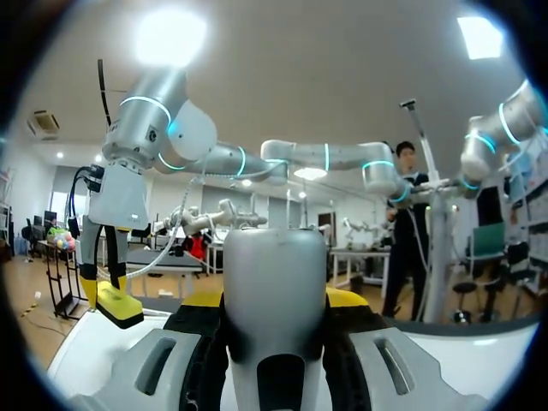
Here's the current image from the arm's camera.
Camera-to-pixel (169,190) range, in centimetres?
404 centimeters
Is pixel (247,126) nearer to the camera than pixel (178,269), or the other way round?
pixel (178,269)
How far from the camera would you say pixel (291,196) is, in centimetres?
518 centimeters
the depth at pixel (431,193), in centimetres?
67 centimeters
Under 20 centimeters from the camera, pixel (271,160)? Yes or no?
no
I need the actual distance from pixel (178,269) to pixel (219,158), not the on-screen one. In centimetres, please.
105 centimeters
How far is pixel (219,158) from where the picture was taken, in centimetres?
43 centimeters
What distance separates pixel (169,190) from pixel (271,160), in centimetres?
443 centimeters
